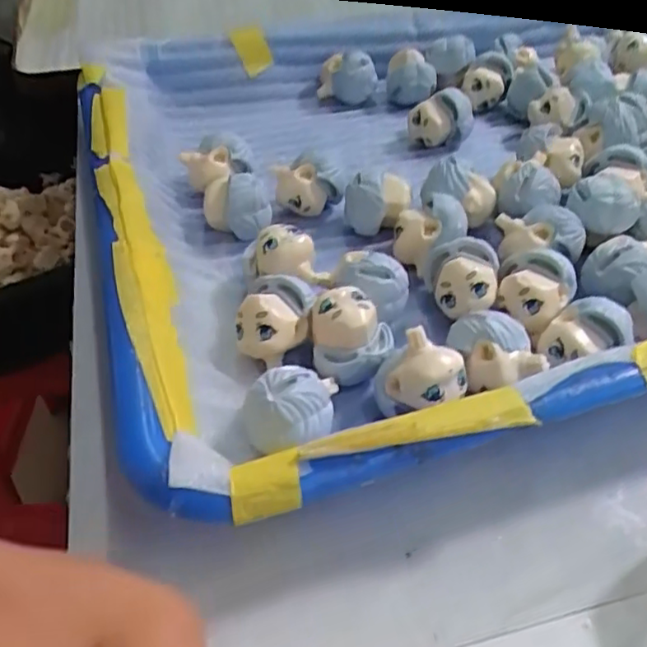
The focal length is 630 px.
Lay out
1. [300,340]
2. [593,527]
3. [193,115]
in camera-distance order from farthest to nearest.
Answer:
1. [193,115]
2. [300,340]
3. [593,527]

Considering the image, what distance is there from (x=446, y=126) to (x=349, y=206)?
70 mm

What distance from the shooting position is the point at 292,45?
1.026 feet

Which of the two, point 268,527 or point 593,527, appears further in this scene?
point 593,527

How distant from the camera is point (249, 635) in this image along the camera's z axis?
14.4 centimetres

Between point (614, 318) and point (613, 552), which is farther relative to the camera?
point (614, 318)

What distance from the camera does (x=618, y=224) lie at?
0.718 ft

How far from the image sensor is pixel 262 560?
144 millimetres

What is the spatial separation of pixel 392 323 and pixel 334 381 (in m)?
0.037

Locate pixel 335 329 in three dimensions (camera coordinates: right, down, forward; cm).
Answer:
(0.3, 0.2, 18.0)

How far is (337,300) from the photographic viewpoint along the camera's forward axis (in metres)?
0.184

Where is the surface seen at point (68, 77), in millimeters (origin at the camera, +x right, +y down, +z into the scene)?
(-137, -132, 337)

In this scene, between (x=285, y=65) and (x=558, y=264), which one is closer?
(x=558, y=264)

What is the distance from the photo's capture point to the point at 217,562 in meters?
0.141

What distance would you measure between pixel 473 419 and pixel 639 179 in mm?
142

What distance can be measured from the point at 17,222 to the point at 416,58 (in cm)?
36.9

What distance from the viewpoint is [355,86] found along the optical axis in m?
0.299

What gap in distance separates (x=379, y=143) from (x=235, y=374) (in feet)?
0.503

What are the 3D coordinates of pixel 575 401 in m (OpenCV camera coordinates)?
(0.064, 0.020, 0.159)

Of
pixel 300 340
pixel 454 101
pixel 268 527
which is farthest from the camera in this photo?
pixel 454 101

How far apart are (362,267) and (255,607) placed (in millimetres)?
99

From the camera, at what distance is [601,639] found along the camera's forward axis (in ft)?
0.470

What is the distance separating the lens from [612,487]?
0.172 m
